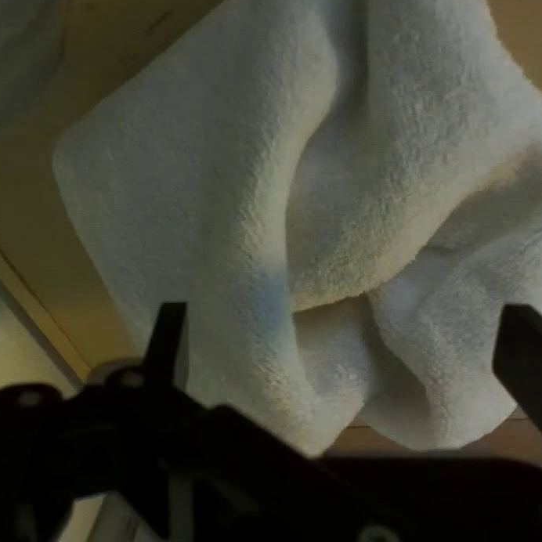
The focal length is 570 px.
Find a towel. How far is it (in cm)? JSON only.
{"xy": [323, 180], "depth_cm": 20.4}
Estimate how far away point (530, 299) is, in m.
0.20
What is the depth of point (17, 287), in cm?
40.6
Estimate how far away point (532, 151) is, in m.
0.19
